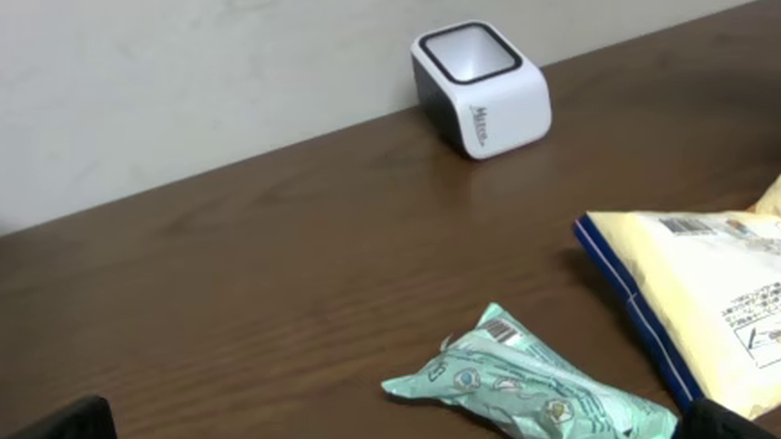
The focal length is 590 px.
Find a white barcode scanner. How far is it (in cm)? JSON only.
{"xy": [483, 90], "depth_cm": 47.7}
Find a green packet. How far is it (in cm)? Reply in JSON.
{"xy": [594, 430], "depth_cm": 24.1}
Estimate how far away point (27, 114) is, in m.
0.507
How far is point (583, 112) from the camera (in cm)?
54.6
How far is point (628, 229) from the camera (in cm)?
31.4
